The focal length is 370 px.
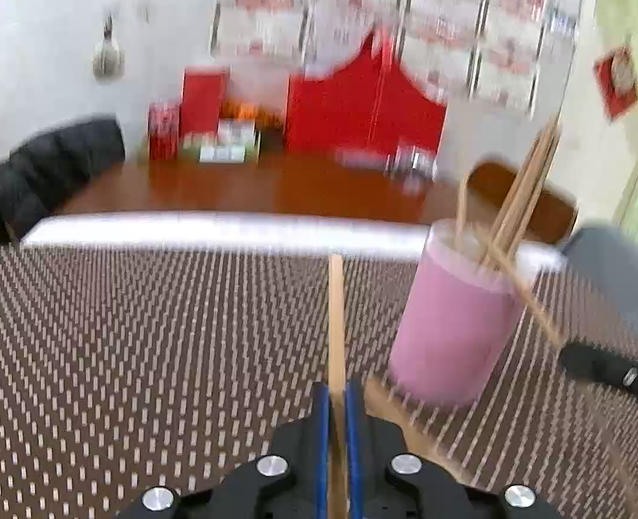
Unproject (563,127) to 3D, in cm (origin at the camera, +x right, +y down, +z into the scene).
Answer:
(96.9, -56.9, 117.7)

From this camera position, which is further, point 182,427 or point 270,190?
point 270,190

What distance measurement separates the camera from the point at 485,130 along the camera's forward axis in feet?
3.65

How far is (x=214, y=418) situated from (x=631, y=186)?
2.17 meters

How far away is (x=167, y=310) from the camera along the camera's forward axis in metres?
0.28

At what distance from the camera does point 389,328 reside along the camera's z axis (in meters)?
0.30

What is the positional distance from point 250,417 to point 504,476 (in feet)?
0.55

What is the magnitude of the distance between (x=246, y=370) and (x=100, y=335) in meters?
0.12

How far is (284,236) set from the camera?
0.44 metres

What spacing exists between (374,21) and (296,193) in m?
0.71

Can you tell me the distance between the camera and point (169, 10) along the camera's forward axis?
798 mm

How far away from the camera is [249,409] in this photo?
211 millimetres

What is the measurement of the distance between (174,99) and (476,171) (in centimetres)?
91.2

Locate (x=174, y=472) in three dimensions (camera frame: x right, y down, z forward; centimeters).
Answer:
(-8.0, 11.2, 16.2)

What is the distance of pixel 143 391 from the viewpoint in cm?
20.9

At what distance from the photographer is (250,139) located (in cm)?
87.3

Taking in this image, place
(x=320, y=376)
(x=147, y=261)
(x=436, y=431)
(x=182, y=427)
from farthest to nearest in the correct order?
(x=147, y=261) > (x=320, y=376) > (x=436, y=431) > (x=182, y=427)

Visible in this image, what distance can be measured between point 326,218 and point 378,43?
1.957ft

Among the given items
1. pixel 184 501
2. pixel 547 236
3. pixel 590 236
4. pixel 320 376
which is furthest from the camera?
pixel 547 236

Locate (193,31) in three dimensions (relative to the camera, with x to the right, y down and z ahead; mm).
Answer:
(-352, -649, 847)

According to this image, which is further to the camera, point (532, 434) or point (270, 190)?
point (270, 190)

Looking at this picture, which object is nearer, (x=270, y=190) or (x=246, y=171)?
(x=270, y=190)

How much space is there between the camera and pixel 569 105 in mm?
1123
